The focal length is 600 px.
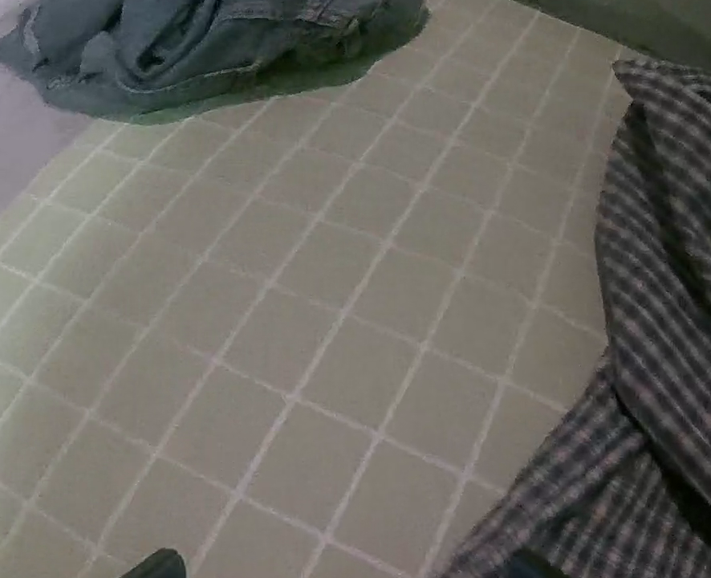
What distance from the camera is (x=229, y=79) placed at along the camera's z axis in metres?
0.355

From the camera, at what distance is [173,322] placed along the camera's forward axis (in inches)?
10.43

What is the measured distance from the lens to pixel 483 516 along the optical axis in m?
0.216

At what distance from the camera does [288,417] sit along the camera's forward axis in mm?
239

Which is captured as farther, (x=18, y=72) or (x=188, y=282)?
(x=18, y=72)

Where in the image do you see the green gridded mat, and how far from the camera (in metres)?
(225,316), 0.267 metres

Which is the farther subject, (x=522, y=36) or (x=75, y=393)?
(x=522, y=36)

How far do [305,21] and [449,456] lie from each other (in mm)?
267

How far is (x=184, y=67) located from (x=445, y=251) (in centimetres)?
19.2

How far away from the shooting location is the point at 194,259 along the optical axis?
28.7 centimetres

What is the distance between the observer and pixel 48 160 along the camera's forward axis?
33.7cm

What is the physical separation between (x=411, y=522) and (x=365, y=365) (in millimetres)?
70

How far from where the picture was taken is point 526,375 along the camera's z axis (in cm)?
25.4

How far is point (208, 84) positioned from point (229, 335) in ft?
0.586

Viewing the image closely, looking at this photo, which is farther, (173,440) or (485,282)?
(485,282)

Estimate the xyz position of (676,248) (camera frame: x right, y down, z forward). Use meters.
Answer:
(0.149, -0.024, 0.250)

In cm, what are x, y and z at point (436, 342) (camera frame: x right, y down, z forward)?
(3.6, 2.3, 26.3)

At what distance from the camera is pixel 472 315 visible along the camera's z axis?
272mm
